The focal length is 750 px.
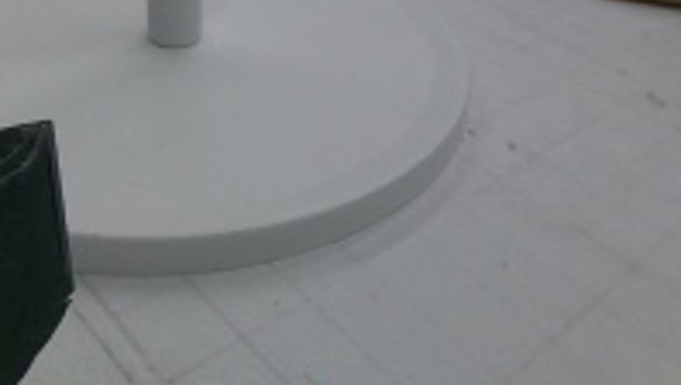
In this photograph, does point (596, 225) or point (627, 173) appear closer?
point (596, 225)

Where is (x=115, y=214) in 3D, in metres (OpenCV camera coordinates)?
(-0.057, 0.005, 0.192)

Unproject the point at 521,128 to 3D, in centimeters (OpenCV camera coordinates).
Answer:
(6.4, -2.3, 26.2)

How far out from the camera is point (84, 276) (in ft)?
0.62

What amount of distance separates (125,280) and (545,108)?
16.4 centimetres

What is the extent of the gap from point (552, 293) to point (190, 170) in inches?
4.07

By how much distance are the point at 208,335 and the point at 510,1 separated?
0.780 feet

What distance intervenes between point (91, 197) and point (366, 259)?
0.07 meters

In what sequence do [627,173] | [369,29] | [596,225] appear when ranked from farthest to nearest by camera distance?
[369,29]
[627,173]
[596,225]

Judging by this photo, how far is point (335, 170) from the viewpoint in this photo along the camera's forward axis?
216 mm

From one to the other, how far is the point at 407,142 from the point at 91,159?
0.305 ft

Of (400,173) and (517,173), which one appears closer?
(400,173)

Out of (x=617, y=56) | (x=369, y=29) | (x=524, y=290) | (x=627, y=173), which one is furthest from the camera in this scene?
(x=617, y=56)

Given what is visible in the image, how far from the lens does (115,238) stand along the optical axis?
0.19 metres

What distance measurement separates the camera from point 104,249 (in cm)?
18.7

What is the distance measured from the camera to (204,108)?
0.23 m

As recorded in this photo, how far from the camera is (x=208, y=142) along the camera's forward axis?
221 millimetres

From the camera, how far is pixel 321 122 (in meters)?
0.23

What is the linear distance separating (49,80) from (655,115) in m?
0.22

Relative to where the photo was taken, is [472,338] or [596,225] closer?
[472,338]

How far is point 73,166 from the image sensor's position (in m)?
0.20

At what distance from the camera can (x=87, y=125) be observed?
0.22m

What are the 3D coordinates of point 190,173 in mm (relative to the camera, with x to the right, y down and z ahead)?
(-42, -6, 209)
